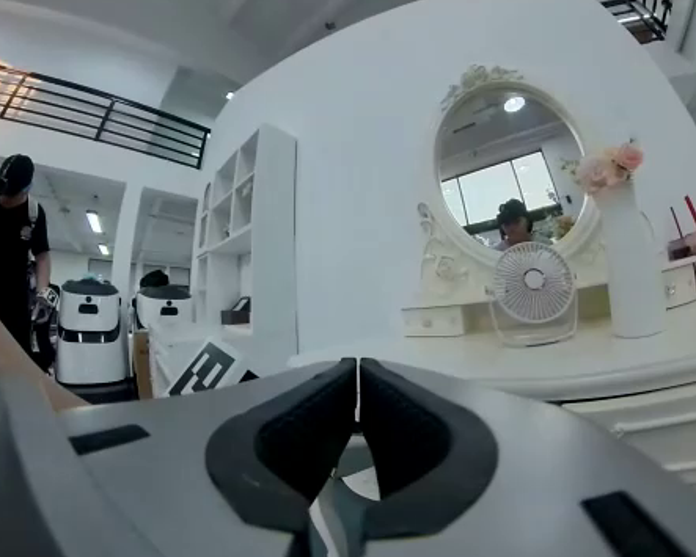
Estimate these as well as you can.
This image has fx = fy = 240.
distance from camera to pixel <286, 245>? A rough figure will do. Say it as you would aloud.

forty-seven inches

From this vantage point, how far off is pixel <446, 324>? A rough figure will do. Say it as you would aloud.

twenty-two inches

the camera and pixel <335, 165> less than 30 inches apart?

no

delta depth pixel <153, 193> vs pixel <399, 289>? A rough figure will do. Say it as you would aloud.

sixty-seven inches

